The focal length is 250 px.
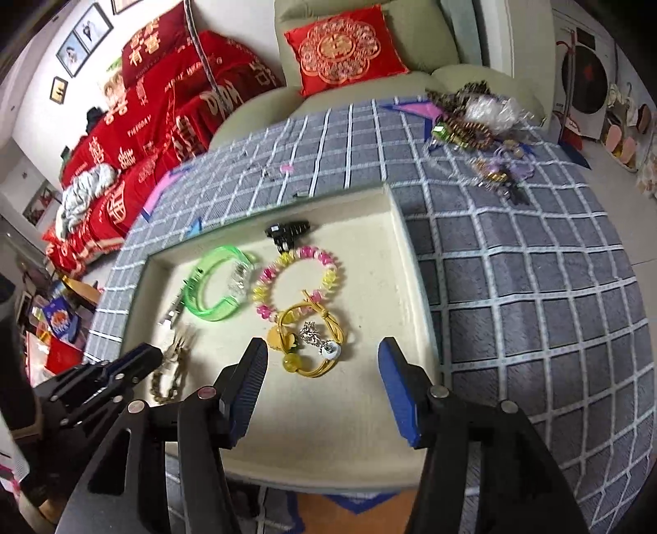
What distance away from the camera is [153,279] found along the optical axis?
26.5 cm

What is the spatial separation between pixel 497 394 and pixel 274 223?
0.743 ft

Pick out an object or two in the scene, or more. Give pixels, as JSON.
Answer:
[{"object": "yellow bracelet", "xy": [310, 341]}]

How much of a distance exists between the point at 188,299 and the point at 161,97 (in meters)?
1.65

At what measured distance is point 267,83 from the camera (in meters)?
1.12

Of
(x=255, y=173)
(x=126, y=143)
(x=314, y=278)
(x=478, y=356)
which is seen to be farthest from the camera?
(x=126, y=143)

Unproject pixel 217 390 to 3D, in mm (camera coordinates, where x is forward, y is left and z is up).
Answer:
(77, 36, -38)

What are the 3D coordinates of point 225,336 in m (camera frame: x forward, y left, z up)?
(0.204, 0.083, -0.048)

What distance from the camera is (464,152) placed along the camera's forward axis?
0.22 meters

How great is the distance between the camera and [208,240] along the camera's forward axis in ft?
0.80

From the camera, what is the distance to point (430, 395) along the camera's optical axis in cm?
7.4

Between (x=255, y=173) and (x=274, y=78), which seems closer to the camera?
(x=255, y=173)

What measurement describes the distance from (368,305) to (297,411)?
0.09 m

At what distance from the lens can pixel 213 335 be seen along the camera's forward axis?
0.21 meters

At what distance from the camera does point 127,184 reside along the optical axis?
1.02 m

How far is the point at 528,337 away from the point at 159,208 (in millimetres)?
567

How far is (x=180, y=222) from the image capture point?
33.6 cm

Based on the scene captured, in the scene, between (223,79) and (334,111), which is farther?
(223,79)
